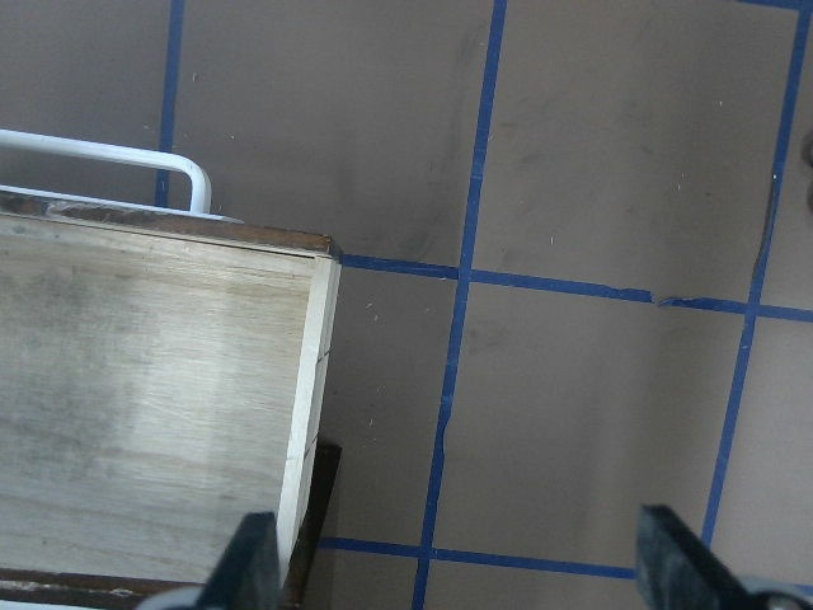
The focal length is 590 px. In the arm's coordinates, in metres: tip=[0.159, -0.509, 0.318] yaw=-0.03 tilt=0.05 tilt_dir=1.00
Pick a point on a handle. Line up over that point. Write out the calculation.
Handle: at (20, 140)
Going straight down, the gripper lands at: (417, 355)
Gap right in the image ~ -0.215 m
Gap up in the image ~ 0.143 m
Image right, in the arm's axes = (cos(yaw), sin(yaw)) = (cos(-0.03), sin(-0.03)) = (1.000, -0.030)
Image up, in the arm's axes = (-sin(yaw), cos(yaw)) = (0.030, 1.000)
Move = gap right * image right + gap up * image up = -0.215 * (1.000, -0.030) + 0.143 * (0.030, 1.000) = (-0.211, 0.149) m
Target = tip + move = (0.159, -0.509) + (-0.211, 0.149) = (-0.052, -0.360) m
Distance to move = sqrt((-0.211)**2 + 0.149**2) = 0.258 m
Lined up before the move (within 0.02 m)? 0.258 >= 0.02, so no
